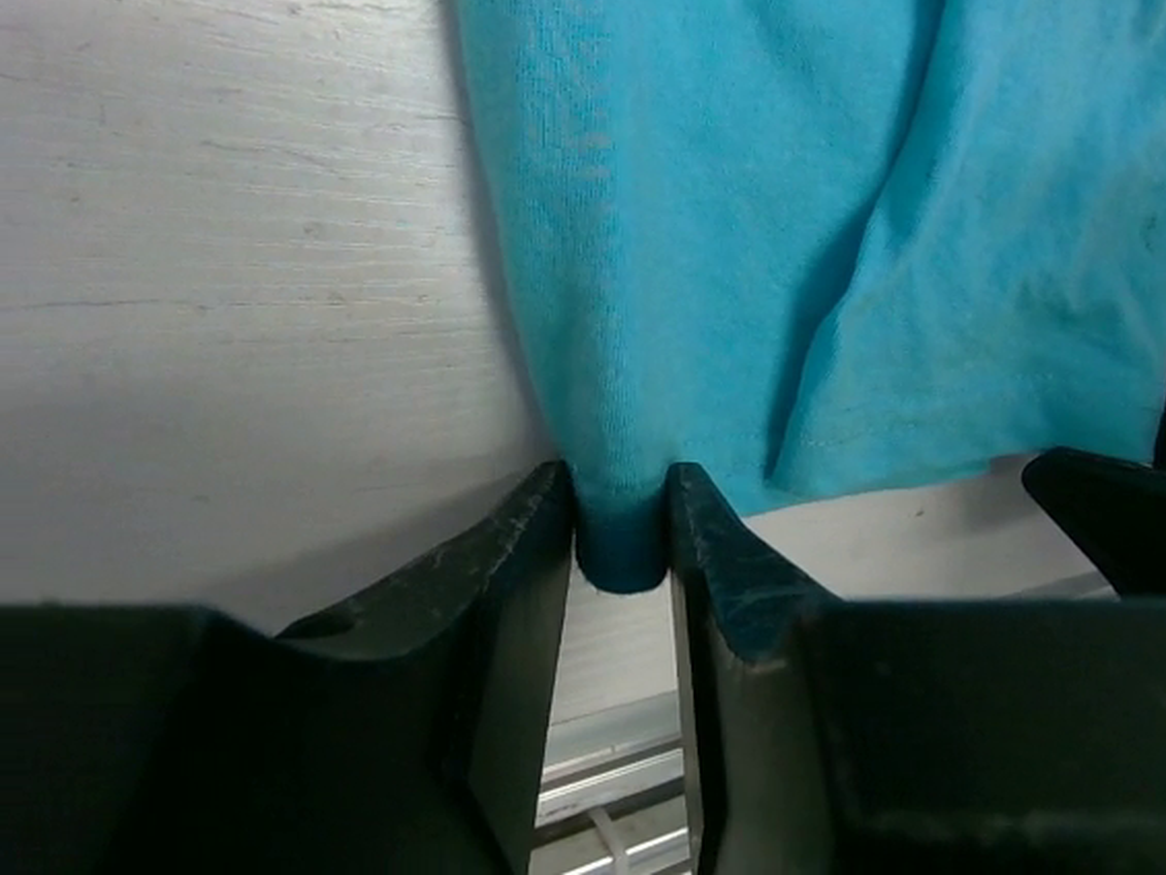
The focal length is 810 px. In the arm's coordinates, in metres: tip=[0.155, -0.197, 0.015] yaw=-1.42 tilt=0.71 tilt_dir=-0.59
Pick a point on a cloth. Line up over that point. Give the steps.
Cloth: at (840, 153)
Going straight down, the gripper lands at: (615, 478)
Gap right in the image ≈ 0.048 m
Gap up in the image ≈ 0.055 m
Image right, in the arm's axes = (cos(yaw), sin(yaw)) = (cos(-1.42), sin(-1.42)) = (0.150, -0.989)
Image up, in the arm's axes = (-sin(yaw), cos(yaw)) = (0.989, 0.150)
Move = gap right · image right + gap up · image up = 0.048 · (0.150, -0.989) + 0.055 · (0.989, 0.150) = (0.062, -0.039) m
New position = tip + move = (0.155, -0.197) + (0.062, -0.039) = (0.217, -0.236) m
Length of the move = √(0.062² + (-0.039)²) = 0.073 m
Lined up to begin with (within 0.02 m)? 0.073 ≥ 0.02, so no
